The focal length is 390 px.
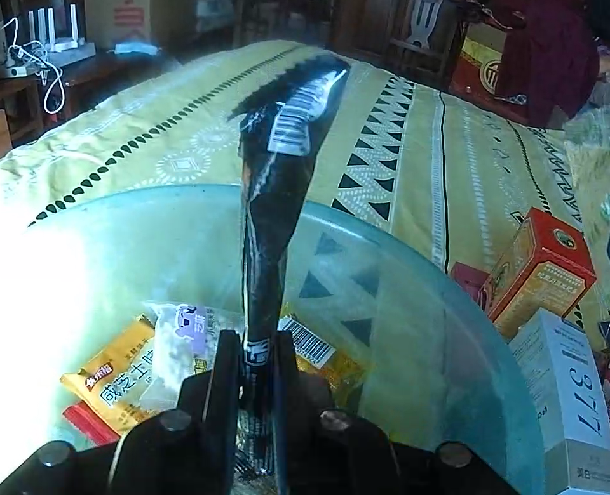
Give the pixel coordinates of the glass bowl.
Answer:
(466, 304)

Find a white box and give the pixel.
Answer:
(574, 406)

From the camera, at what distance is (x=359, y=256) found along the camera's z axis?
0.296 metres

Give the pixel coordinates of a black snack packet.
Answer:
[279, 178]

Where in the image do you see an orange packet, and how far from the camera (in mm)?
(123, 377), 233 mm

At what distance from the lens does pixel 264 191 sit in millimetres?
89

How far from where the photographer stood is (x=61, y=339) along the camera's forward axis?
0.270m

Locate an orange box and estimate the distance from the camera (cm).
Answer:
[542, 266], 29.6 cm

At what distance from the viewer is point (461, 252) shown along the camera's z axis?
19.57 inches

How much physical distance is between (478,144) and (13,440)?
95.1 centimetres

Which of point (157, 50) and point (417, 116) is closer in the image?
point (417, 116)

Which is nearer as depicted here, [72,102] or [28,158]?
[28,158]

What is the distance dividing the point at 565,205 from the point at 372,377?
692 mm

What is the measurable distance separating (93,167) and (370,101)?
627 mm

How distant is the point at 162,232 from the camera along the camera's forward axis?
0.293 m

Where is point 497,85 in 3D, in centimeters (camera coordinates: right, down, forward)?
(81.4, -65.5, 137.6)

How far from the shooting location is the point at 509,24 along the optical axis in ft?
4.025

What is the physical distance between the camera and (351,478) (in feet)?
0.205

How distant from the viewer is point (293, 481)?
65mm

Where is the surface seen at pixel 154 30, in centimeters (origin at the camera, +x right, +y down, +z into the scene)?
(-53.1, -81.5, 120.9)

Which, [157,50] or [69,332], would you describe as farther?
[157,50]

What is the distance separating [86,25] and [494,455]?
5.462 feet

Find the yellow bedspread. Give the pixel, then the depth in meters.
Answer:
(415, 152), 0.691 meters
